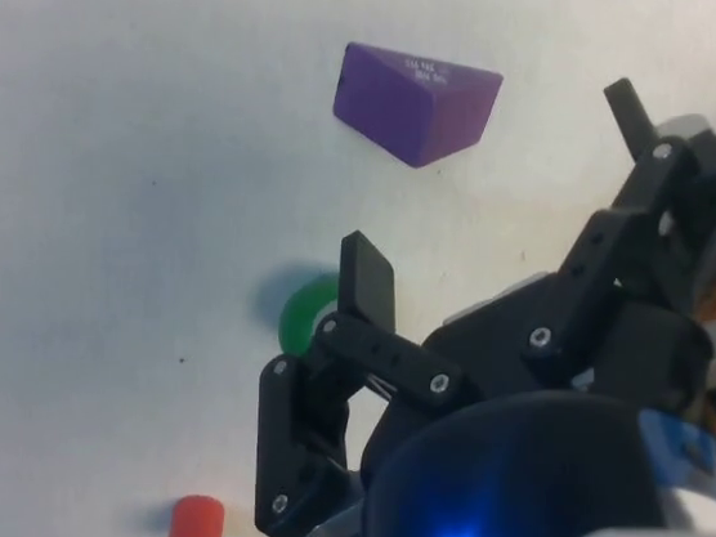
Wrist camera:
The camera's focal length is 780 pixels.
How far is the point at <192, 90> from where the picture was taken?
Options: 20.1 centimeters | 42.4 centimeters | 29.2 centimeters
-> 29.2 centimeters
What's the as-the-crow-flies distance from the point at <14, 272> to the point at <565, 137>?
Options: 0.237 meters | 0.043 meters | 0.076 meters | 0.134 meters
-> 0.237 meters
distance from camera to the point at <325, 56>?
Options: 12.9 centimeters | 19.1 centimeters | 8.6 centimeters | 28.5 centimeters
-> 28.5 centimeters
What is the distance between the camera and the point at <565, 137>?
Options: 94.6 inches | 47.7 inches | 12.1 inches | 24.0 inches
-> 12.1 inches
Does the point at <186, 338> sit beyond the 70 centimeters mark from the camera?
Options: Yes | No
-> No
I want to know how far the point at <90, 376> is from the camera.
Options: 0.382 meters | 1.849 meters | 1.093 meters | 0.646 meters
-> 0.382 meters
